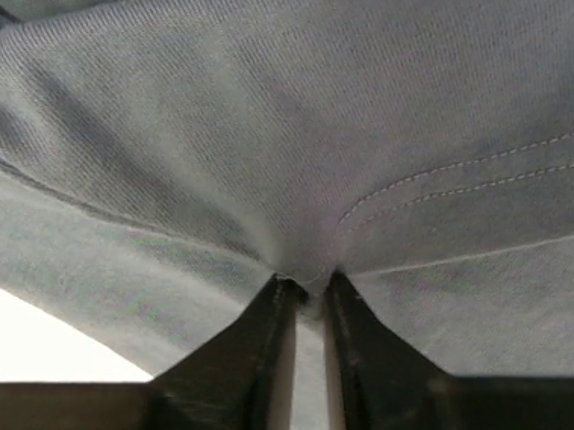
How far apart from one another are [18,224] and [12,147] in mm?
34

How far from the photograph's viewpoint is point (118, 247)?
0.149m

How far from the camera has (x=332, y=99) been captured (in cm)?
11.1

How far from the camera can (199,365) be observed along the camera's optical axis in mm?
88

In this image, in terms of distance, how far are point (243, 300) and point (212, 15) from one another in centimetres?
7.8

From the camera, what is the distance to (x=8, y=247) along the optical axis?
0.152 meters

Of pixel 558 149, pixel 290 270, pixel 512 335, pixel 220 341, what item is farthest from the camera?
pixel 512 335

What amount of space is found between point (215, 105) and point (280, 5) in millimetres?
23

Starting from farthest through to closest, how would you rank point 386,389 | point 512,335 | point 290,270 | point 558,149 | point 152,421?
1. point 512,335
2. point 290,270
3. point 558,149
4. point 386,389
5. point 152,421

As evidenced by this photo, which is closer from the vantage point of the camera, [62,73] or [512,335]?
[62,73]

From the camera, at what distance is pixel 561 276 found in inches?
5.82

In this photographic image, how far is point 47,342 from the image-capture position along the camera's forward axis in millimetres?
189

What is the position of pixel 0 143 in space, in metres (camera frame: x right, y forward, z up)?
(-0.055, 0.116, 0.014)

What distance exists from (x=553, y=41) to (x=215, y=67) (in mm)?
61

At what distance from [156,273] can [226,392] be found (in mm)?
85

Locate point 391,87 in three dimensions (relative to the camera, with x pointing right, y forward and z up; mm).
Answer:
(19, 109, 24)

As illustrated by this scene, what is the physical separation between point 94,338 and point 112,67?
0.315ft

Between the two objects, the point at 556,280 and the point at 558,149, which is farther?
the point at 556,280

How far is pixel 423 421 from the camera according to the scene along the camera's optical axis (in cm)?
3.9

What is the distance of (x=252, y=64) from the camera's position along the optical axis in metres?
0.108

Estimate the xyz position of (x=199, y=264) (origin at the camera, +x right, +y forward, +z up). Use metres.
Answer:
(-0.022, 0.150, -0.012)

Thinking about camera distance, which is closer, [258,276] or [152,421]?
[152,421]

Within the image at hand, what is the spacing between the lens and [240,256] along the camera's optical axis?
5.64 inches
